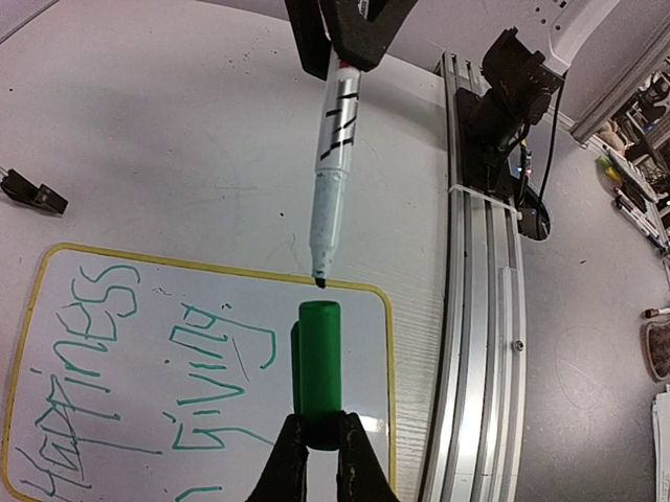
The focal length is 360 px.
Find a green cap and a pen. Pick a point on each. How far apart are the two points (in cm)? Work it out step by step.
Green cap: pixel (319, 368), depth ≈ 8.8 cm
Pen: pixel (337, 168), depth ≈ 9.5 cm
Offset in the image plane ≈ 5.3 cm
Depth offset = 9.5 − 8.8 = 0.7 cm
Straight-line distance = √(offset in the image plane² + depth offset²) = √(5.3² + 0.7²) = 5.3 cm
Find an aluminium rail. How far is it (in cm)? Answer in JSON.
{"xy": [482, 315], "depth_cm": 30.7}
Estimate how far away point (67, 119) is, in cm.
30.3
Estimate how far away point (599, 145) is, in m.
0.577
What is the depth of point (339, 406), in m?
0.089
